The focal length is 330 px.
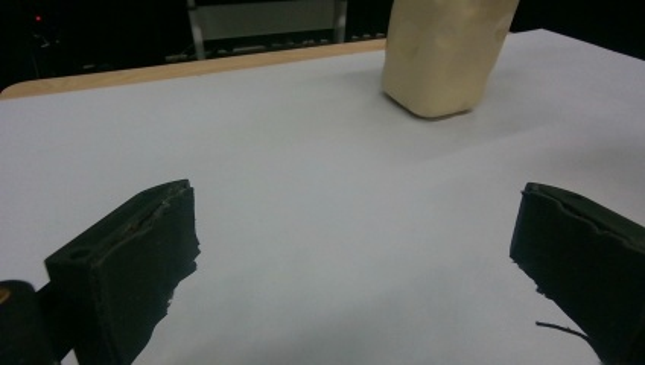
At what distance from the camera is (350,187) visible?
23.2cm

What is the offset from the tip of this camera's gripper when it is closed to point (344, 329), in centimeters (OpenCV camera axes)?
(0.0, 6.3, 4.2)

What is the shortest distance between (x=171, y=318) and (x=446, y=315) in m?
0.133

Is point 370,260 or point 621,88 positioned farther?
point 621,88

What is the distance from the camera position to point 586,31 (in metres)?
0.809

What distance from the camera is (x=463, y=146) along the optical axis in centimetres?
28.0

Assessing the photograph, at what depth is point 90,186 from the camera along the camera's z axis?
0.219 meters

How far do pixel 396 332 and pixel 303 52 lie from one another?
426mm

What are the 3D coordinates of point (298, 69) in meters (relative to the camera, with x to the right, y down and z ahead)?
(-0.026, -0.134, 0.389)

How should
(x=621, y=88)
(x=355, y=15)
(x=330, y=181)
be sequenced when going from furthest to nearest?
(x=355, y=15), (x=621, y=88), (x=330, y=181)

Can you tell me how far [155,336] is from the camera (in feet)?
0.484

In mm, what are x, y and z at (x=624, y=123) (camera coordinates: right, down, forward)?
(305, -59, 328)

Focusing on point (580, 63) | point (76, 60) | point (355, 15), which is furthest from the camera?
point (355, 15)

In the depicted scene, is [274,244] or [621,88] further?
[621,88]

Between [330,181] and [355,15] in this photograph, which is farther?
[355,15]

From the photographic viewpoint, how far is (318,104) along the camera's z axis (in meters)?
0.325

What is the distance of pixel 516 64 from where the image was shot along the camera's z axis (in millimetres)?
443

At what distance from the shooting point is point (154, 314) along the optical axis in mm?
72

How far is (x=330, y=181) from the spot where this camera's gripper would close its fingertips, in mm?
123

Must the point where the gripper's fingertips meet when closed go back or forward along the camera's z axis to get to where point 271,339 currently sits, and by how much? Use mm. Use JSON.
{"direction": "forward", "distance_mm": 37}

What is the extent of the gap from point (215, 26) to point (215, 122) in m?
1.494

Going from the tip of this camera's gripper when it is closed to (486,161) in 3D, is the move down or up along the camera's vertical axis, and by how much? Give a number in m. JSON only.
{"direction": "up", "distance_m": 0.023}

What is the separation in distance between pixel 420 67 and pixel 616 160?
184mm

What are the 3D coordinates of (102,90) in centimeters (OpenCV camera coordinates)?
(-21.6, -9.1, 32.3)

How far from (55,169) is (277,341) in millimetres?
203

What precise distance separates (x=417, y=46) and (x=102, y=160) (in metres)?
0.263

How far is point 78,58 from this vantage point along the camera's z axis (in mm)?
1464
